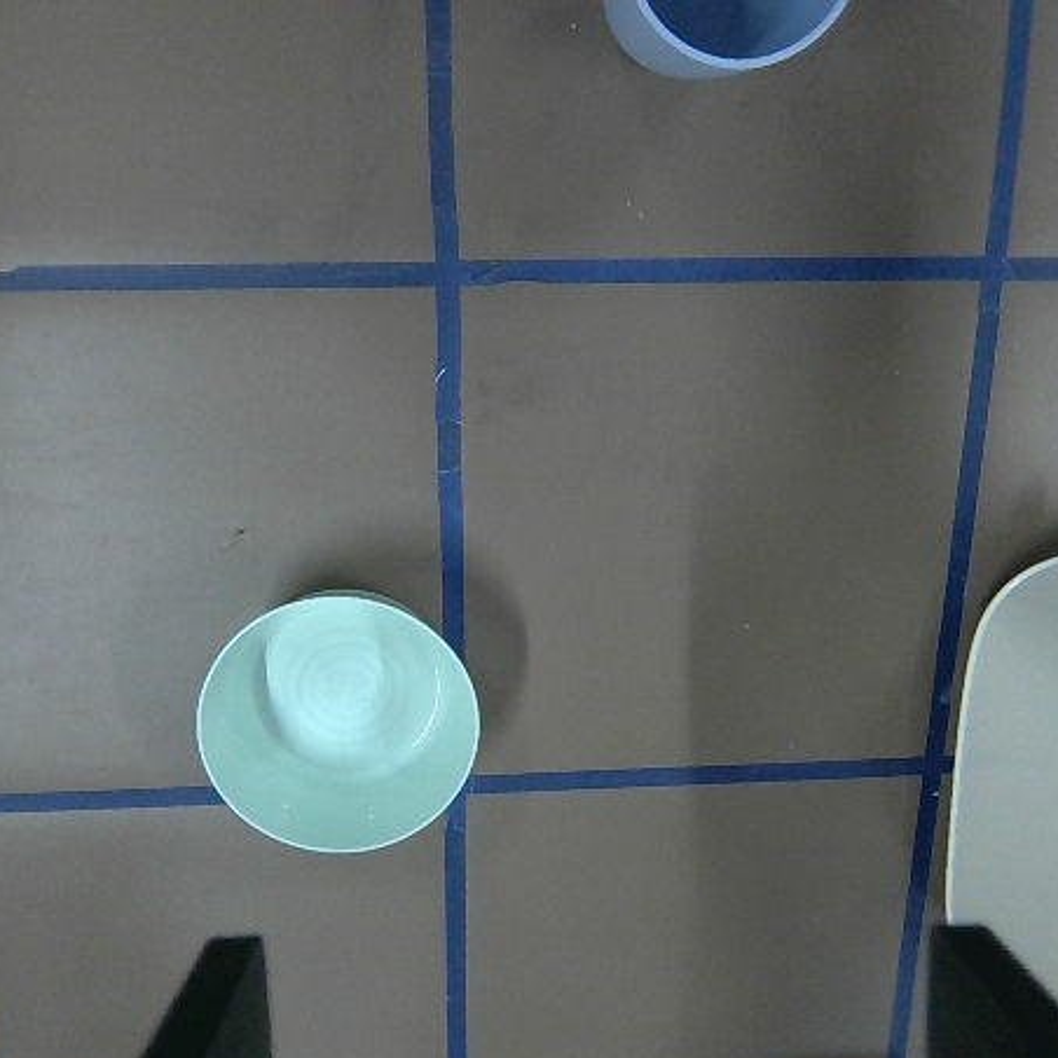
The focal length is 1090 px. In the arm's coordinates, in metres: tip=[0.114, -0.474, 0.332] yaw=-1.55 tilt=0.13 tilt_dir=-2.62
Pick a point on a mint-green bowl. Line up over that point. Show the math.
Mint-green bowl: pixel (338, 724)
Going straight down, the gripper lands at: (488, 520)
Error right in the picture ≈ -0.073 m
Error up in the picture ≈ -0.097 m
Picture right, in the arm's axes = (cos(yaw), sin(yaw)) = (cos(-1.55), sin(-1.55)) = (0.021, -1.000)
Picture up, in the arm's axes = (-sin(yaw), cos(yaw)) = (1.000, 0.021)
Move = error right · picture right + error up · picture up = -0.073 · (0.021, -1.000) + (-0.097) · (1.000, 0.021) = (-0.099, 0.071) m
Goal = tip + move = (0.114, -0.474) + (-0.099, 0.071) = (0.015, -0.403) m
Distance to move = √((-0.099)² + 0.071²) = 0.122 m
Lined up before moving (within 0.02 m)? 0.122 ≥ 0.02, so no
